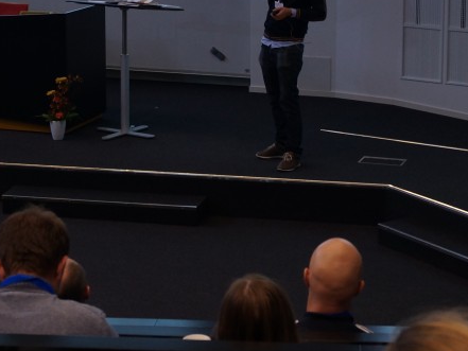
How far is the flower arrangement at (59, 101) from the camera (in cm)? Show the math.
Edge pixels: (64, 75), (58, 120)
Physical size ≈ 32.3 cm
Size in the image = sqrt((64 - 58)^2 + (120 - 75)^2) = 45 px
Focal length ≈ 1070 px
Depth = focal length * physical size / size in the image = 1070 * 32.3 / 45 = 768.0 cm
